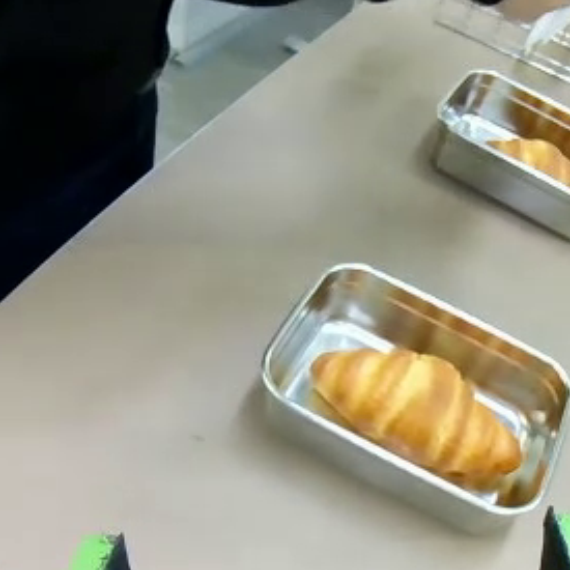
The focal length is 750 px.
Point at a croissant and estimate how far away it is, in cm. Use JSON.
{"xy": [401, 399], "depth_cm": 45.8}
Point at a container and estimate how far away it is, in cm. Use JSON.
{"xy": [359, 309], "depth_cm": 50.7}
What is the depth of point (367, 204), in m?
0.622
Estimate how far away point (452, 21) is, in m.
0.863
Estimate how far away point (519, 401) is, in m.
0.494
